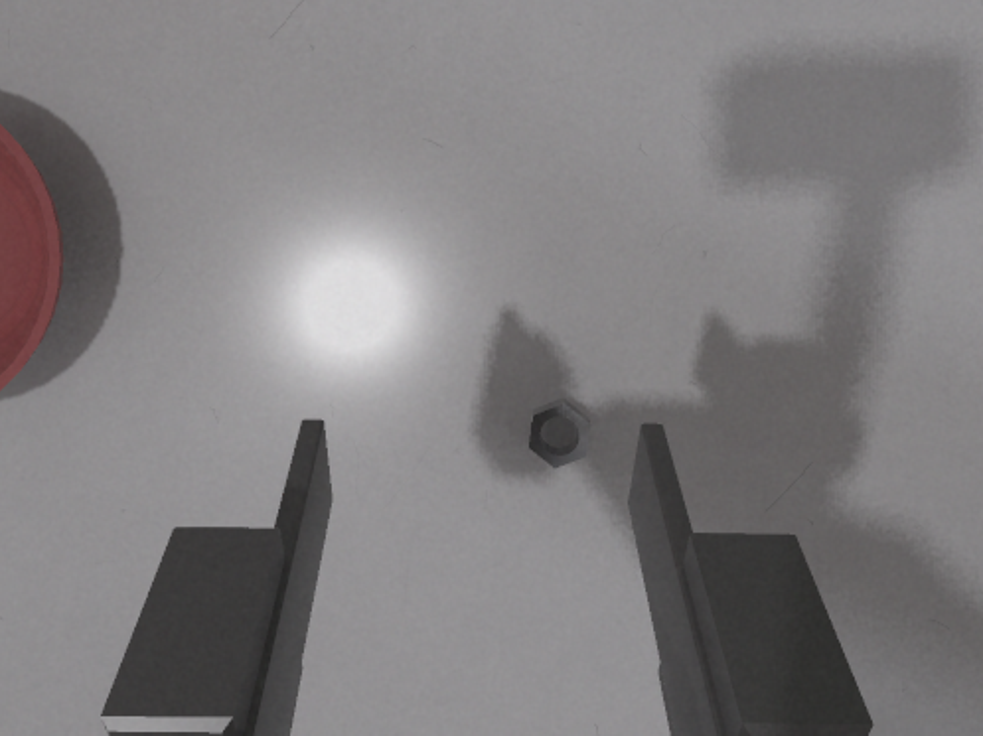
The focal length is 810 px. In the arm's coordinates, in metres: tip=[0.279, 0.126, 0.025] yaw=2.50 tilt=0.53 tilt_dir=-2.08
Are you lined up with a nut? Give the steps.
Nut: at (569, 450)
Where the gripper would land: (502, 367)
Offset right in the picture ≈ 0.019 m
Offset up in the picture ≈ -0.022 m
Picture right, in the arm's axes = (cos(yaw), sin(yaw)) = (cos(2.50), sin(2.50)) = (-0.801, 0.598)
Picture up, in the arm's axes = (-sin(yaw), cos(yaw)) = (-0.598, -0.801)
Move = offset right × picture right + offset up × picture up = 0.019 × (-0.801, 0.598) + (-0.022) × (-0.598, -0.801) = (-0.002, 0.029) m
Goal = tip + move = (0.279, 0.126) + (-0.002, 0.029) = (0.277, 0.155) m
Distance to move = √((-0.002)² + 0.029²) = 0.029 m
Lined up (within 0.02 m)? 0.029 ≥ 0.02, so no
